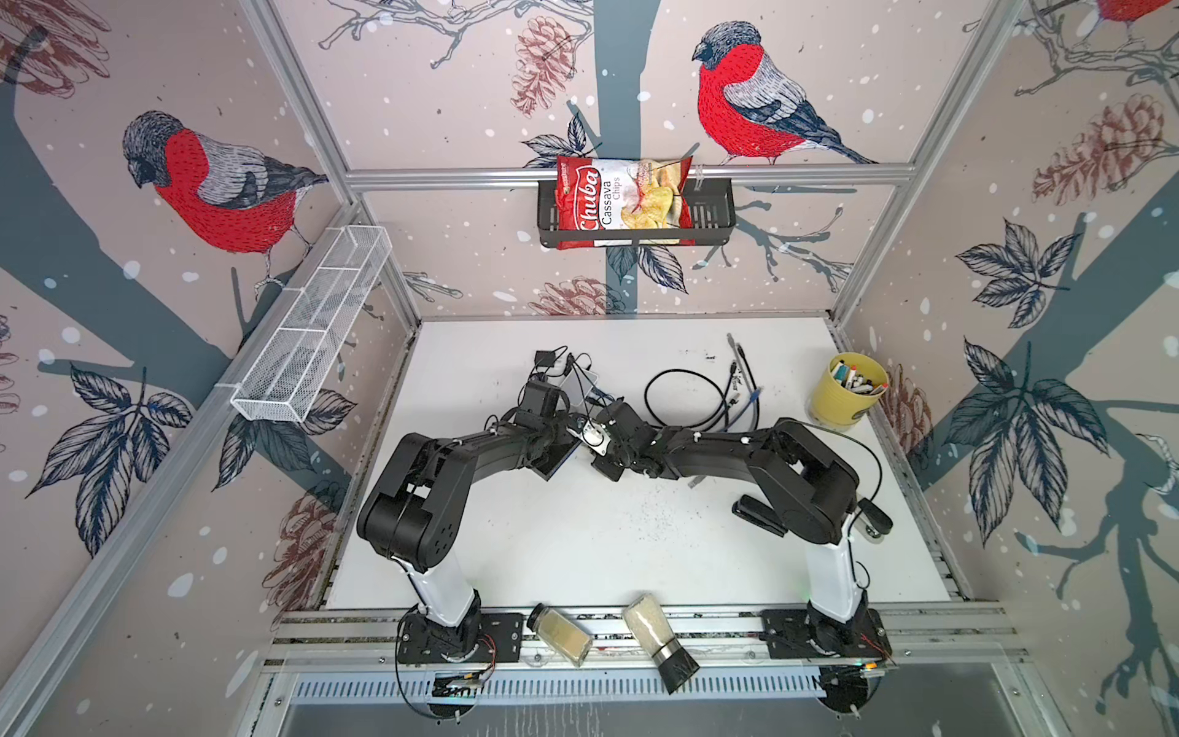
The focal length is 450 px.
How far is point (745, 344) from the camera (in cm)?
119.4
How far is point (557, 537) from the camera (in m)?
0.865
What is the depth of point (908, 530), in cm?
86.7
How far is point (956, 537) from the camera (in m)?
0.875
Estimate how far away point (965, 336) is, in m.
0.840
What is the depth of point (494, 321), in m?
1.266
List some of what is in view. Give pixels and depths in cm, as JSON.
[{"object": "yellow cup with pens", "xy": [851, 384], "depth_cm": 94.0}, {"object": "black stapler", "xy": [754, 511], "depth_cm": 85.6}, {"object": "red cassava chips bag", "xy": [602, 202], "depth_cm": 91.3}, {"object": "white wire mesh shelf", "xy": [304, 343], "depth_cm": 77.1}, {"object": "glass spice jar", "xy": [570, 640], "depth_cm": 70.8}]
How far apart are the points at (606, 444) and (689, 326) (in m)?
0.552
